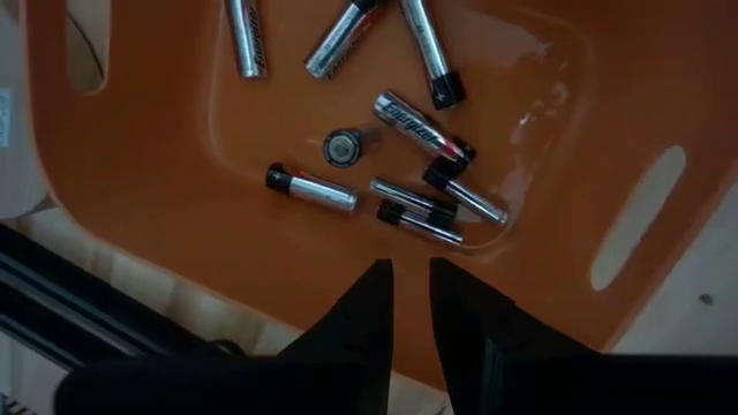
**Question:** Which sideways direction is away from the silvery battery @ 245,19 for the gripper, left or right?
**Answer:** right

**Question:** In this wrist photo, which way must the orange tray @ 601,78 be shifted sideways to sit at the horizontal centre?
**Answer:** left

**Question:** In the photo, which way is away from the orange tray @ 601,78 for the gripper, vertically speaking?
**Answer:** down

